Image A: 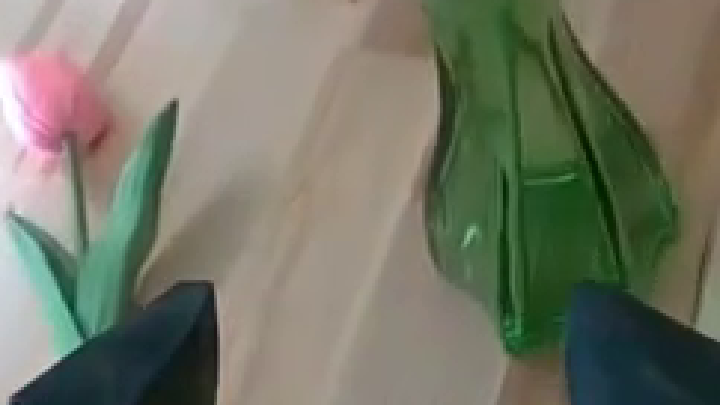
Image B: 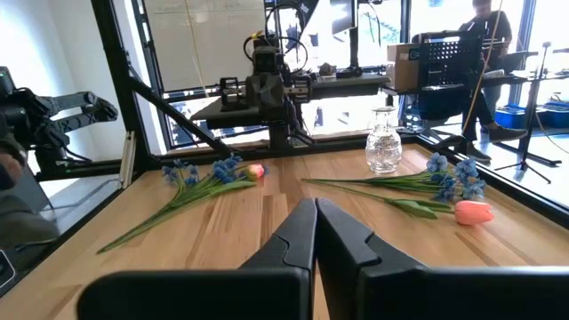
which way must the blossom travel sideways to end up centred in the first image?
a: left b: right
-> b
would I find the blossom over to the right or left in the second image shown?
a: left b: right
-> b
